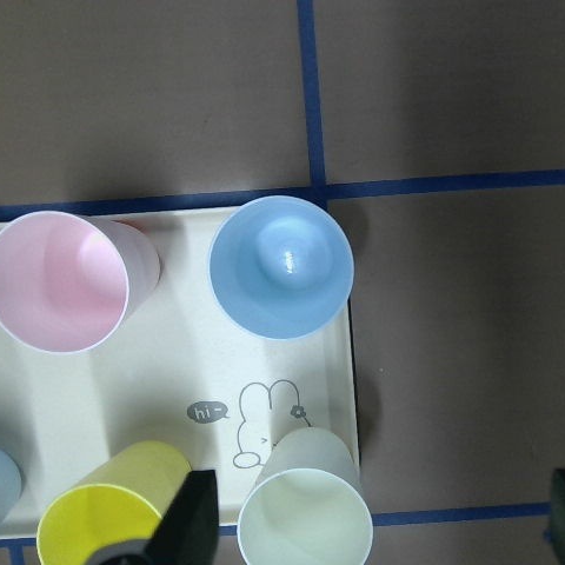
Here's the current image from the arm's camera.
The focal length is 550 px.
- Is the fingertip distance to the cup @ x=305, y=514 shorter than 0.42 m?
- yes
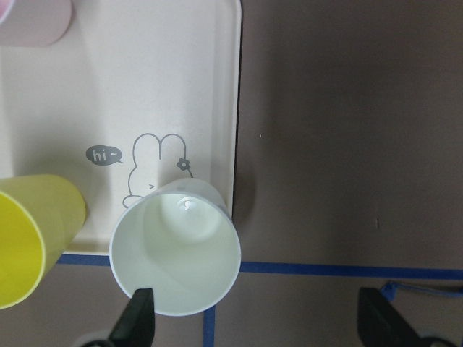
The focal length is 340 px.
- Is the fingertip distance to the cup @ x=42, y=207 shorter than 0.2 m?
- yes
